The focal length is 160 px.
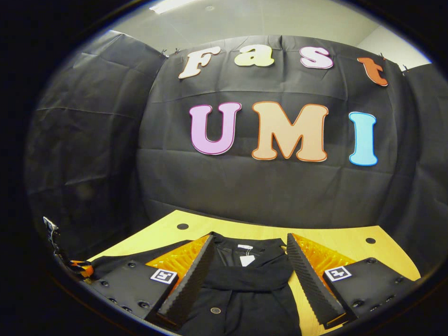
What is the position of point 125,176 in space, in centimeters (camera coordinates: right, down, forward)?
(-66.2, 4.4, 89.1)

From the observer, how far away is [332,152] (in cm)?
56.9

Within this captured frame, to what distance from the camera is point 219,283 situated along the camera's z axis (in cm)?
29.1

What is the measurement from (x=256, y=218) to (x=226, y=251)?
0.31 m

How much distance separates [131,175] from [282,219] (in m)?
0.98

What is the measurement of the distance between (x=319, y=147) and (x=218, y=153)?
1.560 feet

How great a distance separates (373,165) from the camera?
47.9 centimetres

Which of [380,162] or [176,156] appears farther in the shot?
[176,156]

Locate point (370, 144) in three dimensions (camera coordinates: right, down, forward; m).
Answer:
(0.665, -0.150, 0.483)

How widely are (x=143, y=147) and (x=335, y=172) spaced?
1111 millimetres

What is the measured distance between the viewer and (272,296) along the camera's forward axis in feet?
0.78

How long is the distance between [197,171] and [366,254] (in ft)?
2.90

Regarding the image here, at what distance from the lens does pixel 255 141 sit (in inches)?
27.39

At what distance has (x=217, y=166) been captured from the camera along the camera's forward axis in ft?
2.53

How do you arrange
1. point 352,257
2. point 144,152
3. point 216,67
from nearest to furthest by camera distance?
point 352,257 → point 216,67 → point 144,152

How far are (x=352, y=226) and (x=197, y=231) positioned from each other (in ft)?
2.48

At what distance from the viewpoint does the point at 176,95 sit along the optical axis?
0.82m

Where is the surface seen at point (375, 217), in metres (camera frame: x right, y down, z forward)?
(0.757, 0.261, 0.465)

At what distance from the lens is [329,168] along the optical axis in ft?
1.90

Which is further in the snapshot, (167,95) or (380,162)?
(167,95)

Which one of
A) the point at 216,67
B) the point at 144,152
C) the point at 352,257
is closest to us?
the point at 352,257

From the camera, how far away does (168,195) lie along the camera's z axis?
2.946 feet
